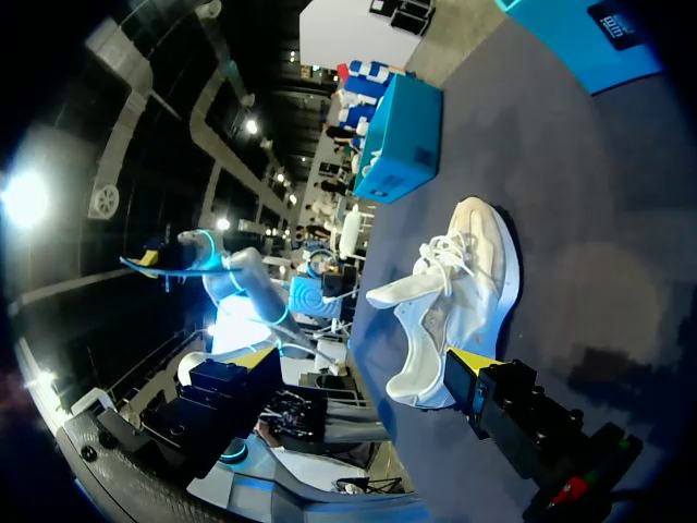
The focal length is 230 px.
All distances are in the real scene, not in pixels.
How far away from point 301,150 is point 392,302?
26.414 feet

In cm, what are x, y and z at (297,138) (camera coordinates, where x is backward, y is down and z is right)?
(-665.1, -436.4, -222.8)

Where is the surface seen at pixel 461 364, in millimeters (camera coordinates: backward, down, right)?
(-87, 42, 42)

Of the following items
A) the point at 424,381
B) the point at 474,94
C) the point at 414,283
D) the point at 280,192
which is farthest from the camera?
the point at 280,192

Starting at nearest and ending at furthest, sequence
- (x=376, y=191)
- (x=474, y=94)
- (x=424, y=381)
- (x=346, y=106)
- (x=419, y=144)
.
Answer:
1. (x=424, y=381)
2. (x=474, y=94)
3. (x=419, y=144)
4. (x=376, y=191)
5. (x=346, y=106)

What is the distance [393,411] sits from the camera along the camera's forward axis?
475 mm

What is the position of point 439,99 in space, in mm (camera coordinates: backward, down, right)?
(-483, -465, 209)

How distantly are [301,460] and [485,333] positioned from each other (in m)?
3.37

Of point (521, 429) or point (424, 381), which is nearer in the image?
point (521, 429)

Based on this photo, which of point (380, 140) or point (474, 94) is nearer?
point (474, 94)

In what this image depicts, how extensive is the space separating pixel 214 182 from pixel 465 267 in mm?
6966

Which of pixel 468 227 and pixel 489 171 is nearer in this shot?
pixel 468 227

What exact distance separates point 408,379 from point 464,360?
20.6cm

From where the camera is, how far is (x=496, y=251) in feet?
0.76

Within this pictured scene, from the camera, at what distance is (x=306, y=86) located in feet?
17.02

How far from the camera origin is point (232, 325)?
1.78 metres

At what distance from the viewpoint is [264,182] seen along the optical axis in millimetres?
6961

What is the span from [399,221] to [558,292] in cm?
56.0

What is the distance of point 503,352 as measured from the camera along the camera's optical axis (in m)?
0.23

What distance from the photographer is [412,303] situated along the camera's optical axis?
0.929 feet

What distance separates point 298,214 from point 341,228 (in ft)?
15.64

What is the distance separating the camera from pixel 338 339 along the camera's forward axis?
4162 millimetres

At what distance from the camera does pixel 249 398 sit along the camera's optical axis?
7.2 centimetres
